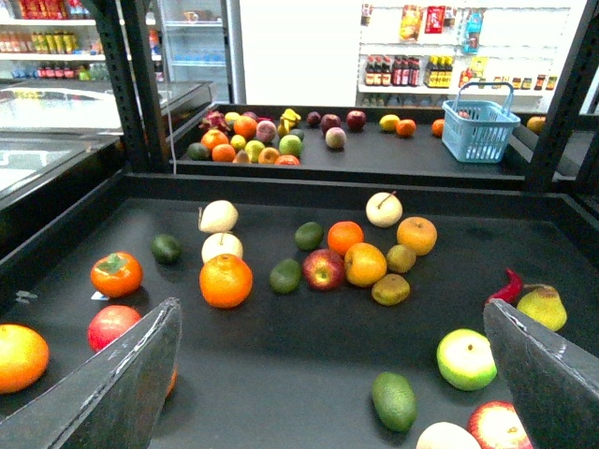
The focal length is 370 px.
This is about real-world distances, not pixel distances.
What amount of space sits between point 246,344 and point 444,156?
1.029m

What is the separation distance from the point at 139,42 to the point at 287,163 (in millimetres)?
522

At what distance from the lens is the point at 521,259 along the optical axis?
0.813 meters

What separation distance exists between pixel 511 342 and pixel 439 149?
1.415 metres

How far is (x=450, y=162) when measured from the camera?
50.42 inches

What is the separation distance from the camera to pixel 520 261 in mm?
806

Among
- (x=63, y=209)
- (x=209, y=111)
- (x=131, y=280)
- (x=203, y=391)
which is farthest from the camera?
(x=209, y=111)

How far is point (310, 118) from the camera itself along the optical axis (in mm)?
1626

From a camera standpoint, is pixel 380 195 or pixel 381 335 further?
pixel 380 195

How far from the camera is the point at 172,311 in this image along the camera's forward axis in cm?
9.4

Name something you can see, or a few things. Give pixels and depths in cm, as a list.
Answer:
- tray [281, 365]: 58.3 cm
- pear [542, 308]: 61.4 cm
- golden-yellow fruit [365, 264]: 71.4 cm
- blue basket [478, 129]: 122.9 cm
- red chili [507, 286]: 71.8 cm

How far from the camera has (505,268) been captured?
30.86 inches

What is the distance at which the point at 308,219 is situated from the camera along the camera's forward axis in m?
0.958

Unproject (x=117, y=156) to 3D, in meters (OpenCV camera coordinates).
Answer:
(-0.543, -0.216, 1.107)

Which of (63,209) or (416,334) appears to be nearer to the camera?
(416,334)

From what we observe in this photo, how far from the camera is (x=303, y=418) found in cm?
50.9

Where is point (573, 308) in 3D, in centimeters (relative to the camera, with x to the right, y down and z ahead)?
(50.5, 14.6, 68.1)

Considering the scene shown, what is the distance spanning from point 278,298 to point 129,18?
2.572 ft
